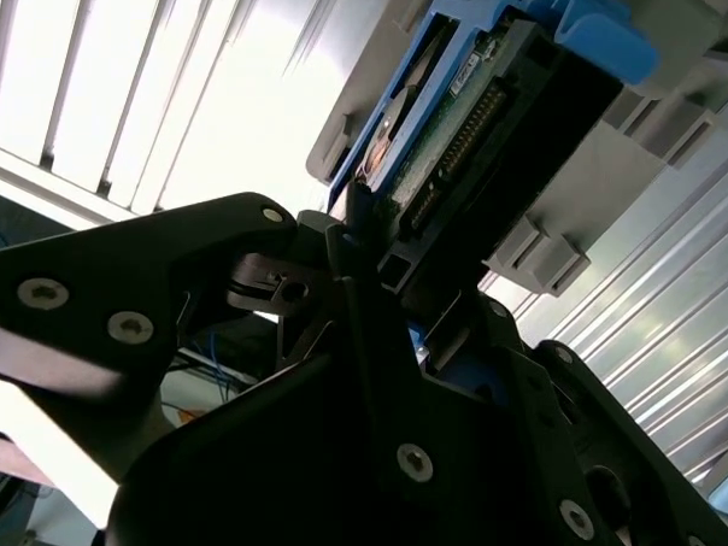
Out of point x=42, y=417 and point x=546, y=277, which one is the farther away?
Point x=546, y=277 is more distant.

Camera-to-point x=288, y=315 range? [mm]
It's roughly 114 millimeters from the lens.

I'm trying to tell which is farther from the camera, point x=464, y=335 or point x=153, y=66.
It would be point x=153, y=66.

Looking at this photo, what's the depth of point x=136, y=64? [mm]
Roughly 288 millimeters from the viewpoint.

